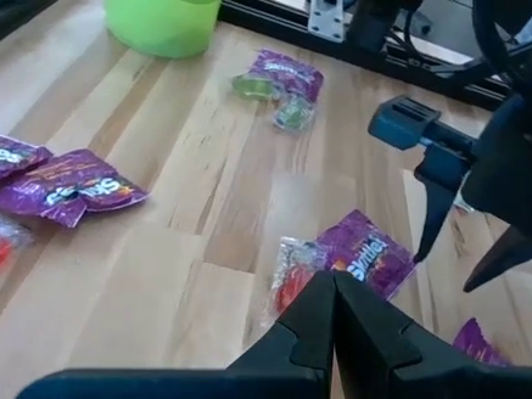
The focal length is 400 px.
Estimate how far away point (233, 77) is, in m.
0.43
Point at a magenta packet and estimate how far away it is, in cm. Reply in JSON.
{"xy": [471, 342], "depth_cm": 29.0}
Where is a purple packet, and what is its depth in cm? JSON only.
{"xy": [76, 186], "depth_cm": 27.8}
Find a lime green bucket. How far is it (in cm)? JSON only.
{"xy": [163, 28], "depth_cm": 39.6}
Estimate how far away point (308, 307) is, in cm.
8.1
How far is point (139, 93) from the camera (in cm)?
37.3
